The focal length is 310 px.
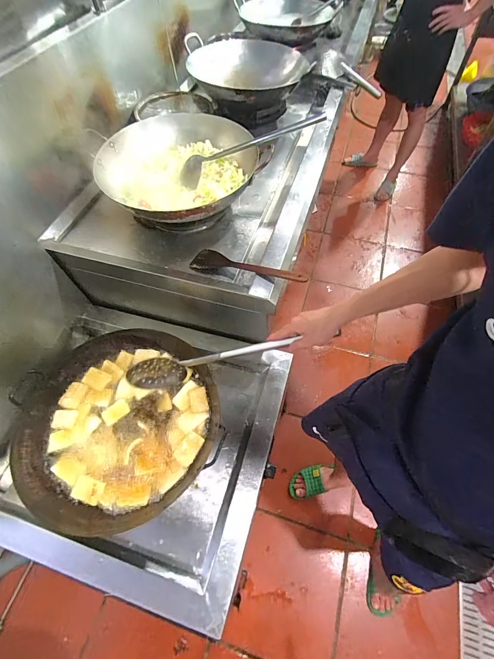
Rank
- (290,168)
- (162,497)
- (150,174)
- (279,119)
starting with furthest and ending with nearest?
(279,119) > (290,168) > (150,174) > (162,497)

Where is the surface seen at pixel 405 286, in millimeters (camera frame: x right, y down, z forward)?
(251, -69, 470)

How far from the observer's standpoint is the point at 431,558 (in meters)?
0.438

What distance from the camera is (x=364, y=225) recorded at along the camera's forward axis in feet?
6.746

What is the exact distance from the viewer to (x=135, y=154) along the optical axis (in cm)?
102.0

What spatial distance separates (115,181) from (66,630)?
152.7 centimetres

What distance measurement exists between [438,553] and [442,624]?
1.068m

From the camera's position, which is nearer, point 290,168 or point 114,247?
point 114,247

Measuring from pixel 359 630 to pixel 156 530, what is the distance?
0.842 metres

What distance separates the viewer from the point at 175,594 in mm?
733

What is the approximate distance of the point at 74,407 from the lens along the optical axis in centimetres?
87.1

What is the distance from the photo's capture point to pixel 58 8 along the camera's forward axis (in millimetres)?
951

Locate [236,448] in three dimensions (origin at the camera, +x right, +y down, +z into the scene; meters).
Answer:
(-0.026, 0.334, 0.887)

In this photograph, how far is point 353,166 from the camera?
232.5 centimetres

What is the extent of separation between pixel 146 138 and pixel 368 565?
1732 mm

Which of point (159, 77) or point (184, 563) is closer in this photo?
point (184, 563)

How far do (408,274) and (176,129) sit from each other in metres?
0.992

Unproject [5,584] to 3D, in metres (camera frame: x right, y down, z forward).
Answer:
(-0.861, 0.911, 1.188)

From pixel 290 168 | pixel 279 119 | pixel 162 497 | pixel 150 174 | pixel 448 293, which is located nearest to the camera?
pixel 448 293

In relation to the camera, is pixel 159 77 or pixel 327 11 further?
pixel 327 11

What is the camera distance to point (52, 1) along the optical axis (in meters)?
0.933

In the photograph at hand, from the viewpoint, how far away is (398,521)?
1.574 feet

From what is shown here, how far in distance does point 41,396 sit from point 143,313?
40.6 centimetres
